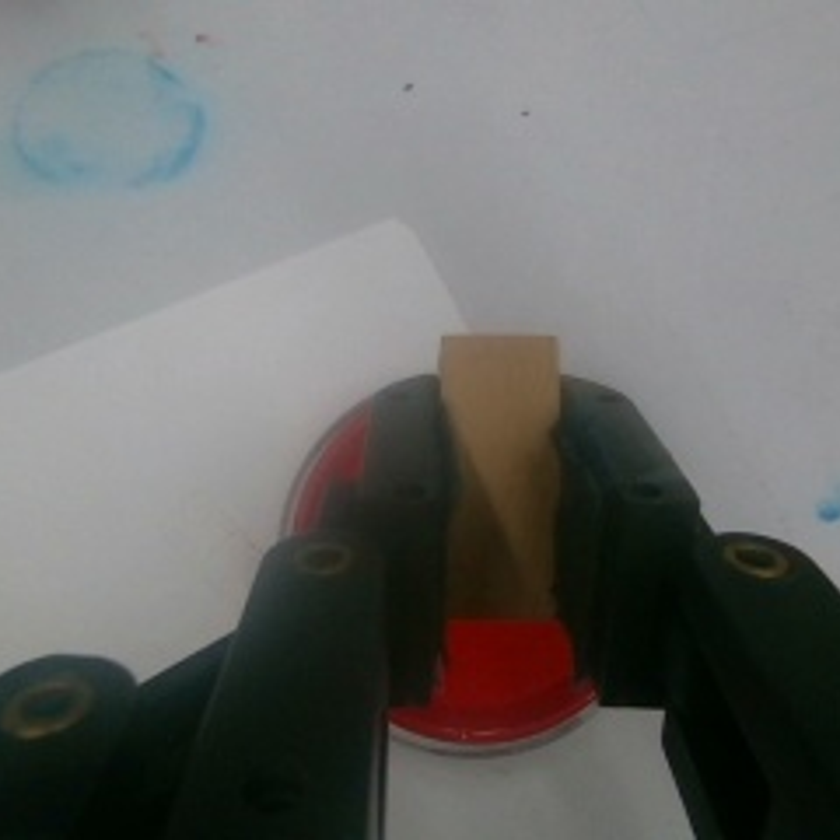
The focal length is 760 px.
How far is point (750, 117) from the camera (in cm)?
22.1
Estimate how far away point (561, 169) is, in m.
0.208
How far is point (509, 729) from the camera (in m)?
0.146
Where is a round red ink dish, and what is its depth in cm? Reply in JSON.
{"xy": [512, 701], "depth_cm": 14.8}
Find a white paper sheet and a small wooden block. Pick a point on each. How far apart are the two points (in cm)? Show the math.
White paper sheet: pixel (50, 509), depth ≈ 16.4 cm
Small wooden block: pixel (498, 369), depth ≈ 9.8 cm
Gap in the image plane ≈ 9.5 cm
Depth gap = 16.4 - 9.8 = 6.6 cm
Total distance = √(gap in the image plane² + depth gap²) = √(9.5² + 6.6²) = 11.6 cm
